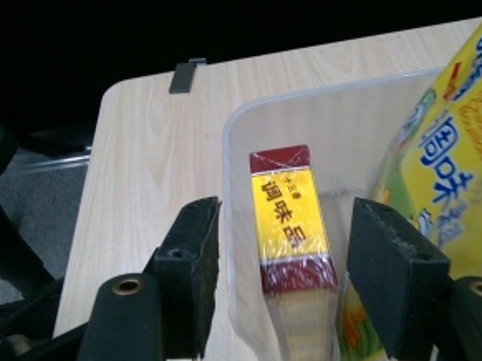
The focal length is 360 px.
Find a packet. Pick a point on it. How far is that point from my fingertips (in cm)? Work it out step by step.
Where the fingertips would meet: pixel (278, 220), depth ≈ 11.2 cm
Packet: pixel (297, 269), depth ≈ 11.2 cm
Ahead = object depth - fingertip depth = 11.2 - 11.2 = 0.0 cm
Right of the fingertips ≈ 0.6 cm
Down from the fingertips ≈ 1.5 cm
Distance = √(ahead² + right² + down²) = √(0.0² + 0.6² + 1.5²) = 1.6 cm
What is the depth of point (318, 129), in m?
0.225
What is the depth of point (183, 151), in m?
0.318
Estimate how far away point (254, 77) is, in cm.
35.9
